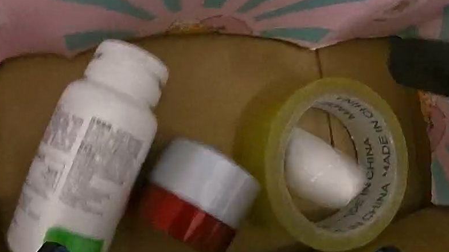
To grab the white lid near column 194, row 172 from the side while staying clear of the yellowish tape roll, approach from its right or left side, camera's view?

Left

After a horizontal flip of the picture, which one should I tell a viewer is the leftmost, the white lid or the yellowish tape roll?

The yellowish tape roll

If you read the image row by row starting at the top edge, which of the white lid or the yellowish tape roll comes up first?

The yellowish tape roll

